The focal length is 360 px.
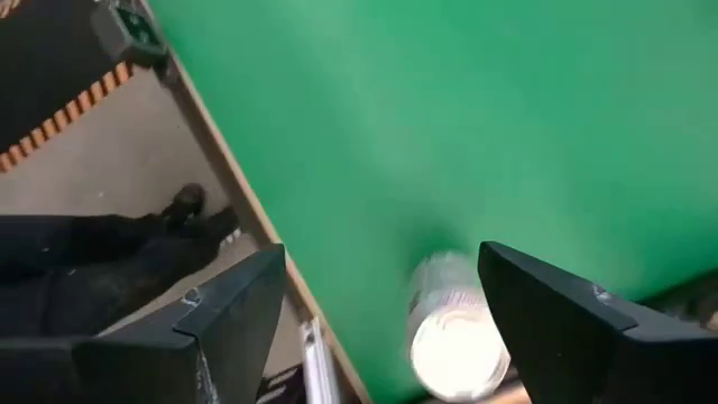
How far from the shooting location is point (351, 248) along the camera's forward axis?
34.4 centimetres

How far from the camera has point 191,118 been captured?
1.188 ft

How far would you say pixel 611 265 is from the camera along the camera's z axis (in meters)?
0.302

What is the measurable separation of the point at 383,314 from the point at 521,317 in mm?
266

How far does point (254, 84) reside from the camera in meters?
0.345

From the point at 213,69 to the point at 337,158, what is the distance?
5.88 inches

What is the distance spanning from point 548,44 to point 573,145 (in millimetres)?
85

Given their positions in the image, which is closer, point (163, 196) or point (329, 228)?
point (329, 228)

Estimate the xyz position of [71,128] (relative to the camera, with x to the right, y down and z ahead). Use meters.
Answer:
(-1.098, -0.279, 1.388)

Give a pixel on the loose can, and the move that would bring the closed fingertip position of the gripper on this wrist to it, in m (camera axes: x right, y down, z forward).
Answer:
(456, 330), offset (0.048, 0.058, 0.107)

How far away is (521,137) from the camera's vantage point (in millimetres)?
306

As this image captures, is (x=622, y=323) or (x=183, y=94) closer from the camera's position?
(x=622, y=323)

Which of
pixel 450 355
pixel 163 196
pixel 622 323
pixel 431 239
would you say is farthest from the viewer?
pixel 163 196

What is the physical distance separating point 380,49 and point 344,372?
11.99 inches

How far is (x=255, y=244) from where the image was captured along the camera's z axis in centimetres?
36.3

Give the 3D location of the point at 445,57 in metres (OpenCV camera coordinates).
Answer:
(0.076, -0.122, 0.311)

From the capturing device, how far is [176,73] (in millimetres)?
358

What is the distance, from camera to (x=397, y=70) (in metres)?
0.319
